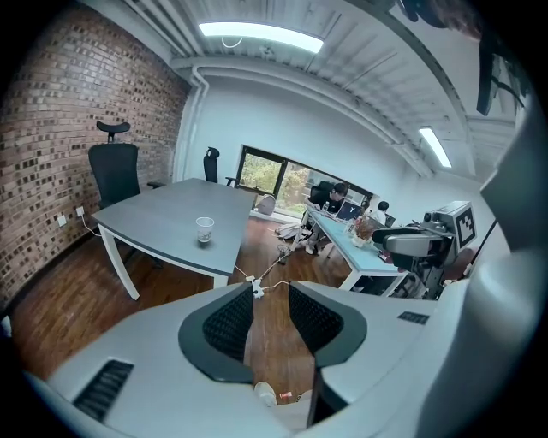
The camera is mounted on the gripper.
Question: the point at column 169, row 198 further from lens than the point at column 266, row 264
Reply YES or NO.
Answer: NO

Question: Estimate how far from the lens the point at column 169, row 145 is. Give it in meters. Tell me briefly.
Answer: 1.77 m or so.

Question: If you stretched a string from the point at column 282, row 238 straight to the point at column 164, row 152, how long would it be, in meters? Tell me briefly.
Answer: Just about 2.55 m.

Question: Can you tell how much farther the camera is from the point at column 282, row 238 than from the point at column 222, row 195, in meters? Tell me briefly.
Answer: 1.06 m behind.

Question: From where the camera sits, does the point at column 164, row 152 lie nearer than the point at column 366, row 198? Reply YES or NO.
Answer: YES

